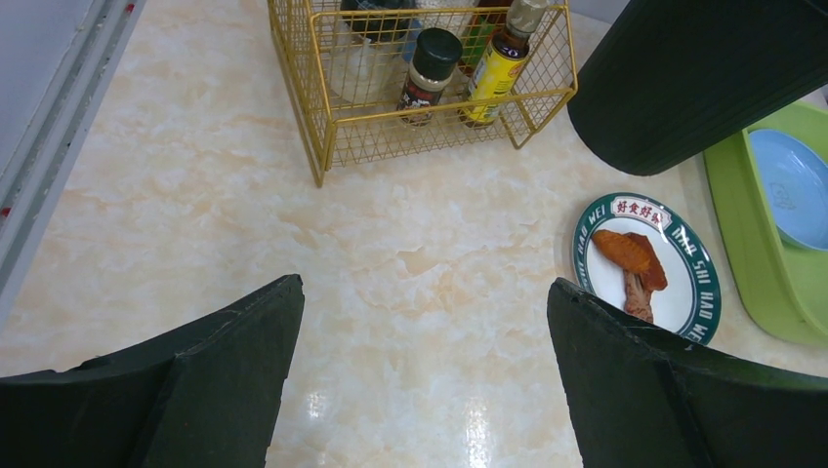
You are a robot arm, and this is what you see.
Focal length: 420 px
Q: nearest to the jaws — the black-lidded jar at 438,53 or the rack at 372,138? Use a full sentence.
A: Of the black-lidded jar at 438,53 and the rack at 372,138, the fingers are closer to the black-lidded jar.
Q: How far away from the fingertips is the green-rimmed plate at 622,212? Use a full sentence.
A: The straight-line distance between the gripper tips and the green-rimmed plate at 622,212 is 0.448 m.
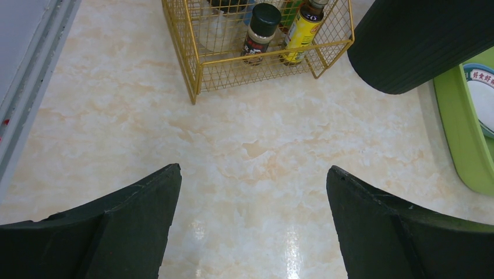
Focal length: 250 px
Q: nearest to the jaws — the rack at 235,72 or the black-lidded jar at 266,14? Use a full sentence.
A: Of the rack at 235,72 and the black-lidded jar at 266,14, the fingers are closer to the black-lidded jar.
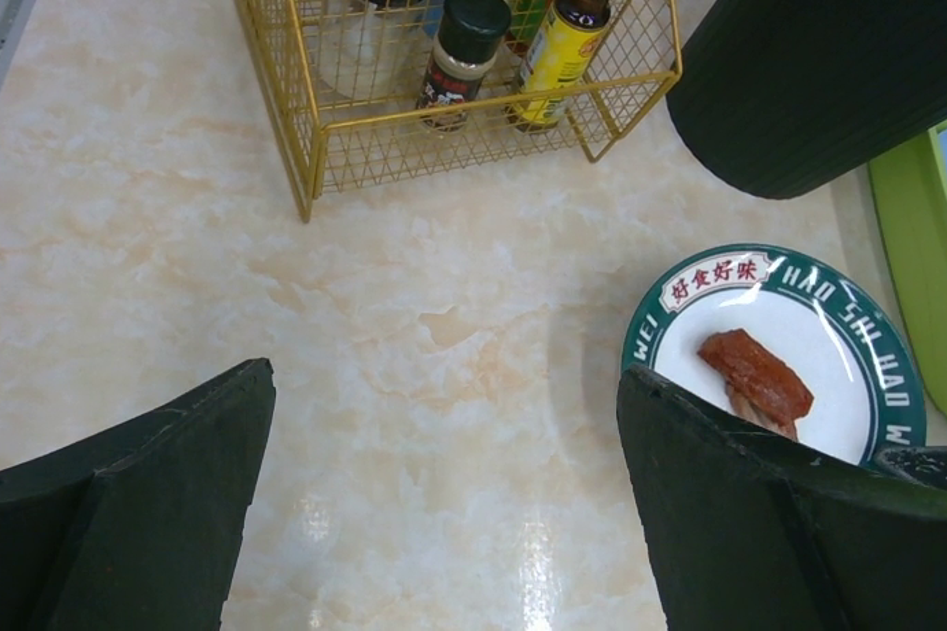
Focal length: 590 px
Q: nearest to the jaws — the black-lidded jar at 475,13 or the green-rimmed plate at 758,288? Use a full sentence.
A: Of the black-lidded jar at 475,13 and the green-rimmed plate at 758,288, the fingers are closer to the black-lidded jar.
